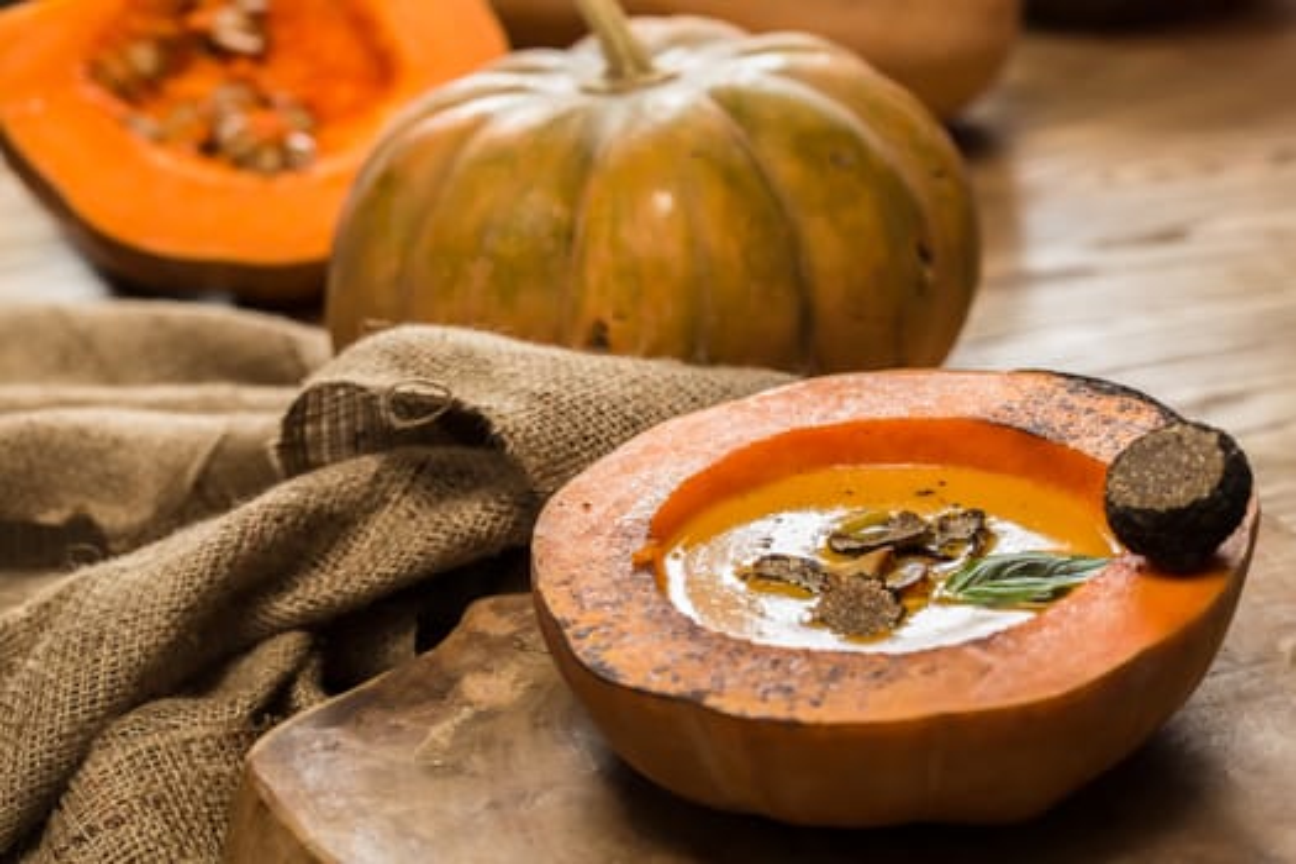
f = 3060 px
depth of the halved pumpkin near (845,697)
30.5 inches
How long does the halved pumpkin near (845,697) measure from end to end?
7.1 inches
